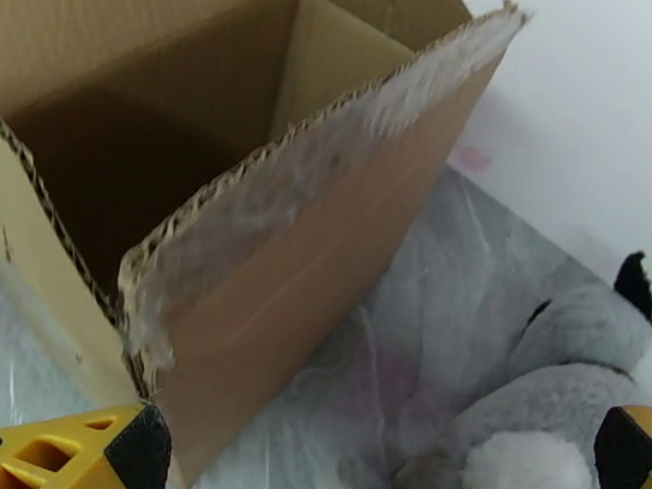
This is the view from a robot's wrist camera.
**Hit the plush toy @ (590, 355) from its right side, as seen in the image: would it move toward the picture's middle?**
yes

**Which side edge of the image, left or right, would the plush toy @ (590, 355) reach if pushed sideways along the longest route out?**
left

